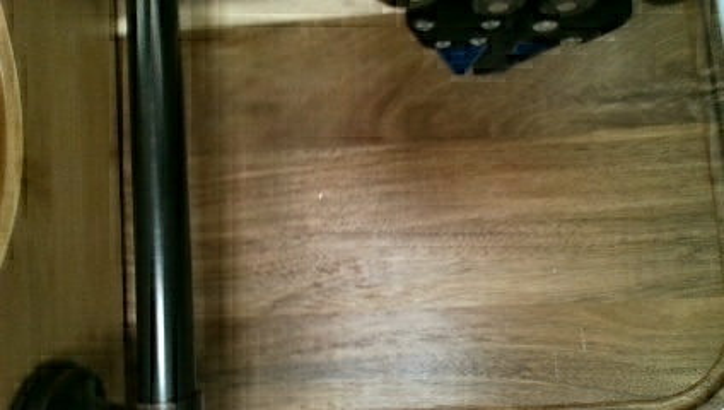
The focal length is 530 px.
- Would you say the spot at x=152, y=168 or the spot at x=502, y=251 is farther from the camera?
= spot at x=502, y=251
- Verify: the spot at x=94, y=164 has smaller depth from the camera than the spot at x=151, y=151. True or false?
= false
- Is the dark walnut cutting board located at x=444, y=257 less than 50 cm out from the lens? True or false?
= true
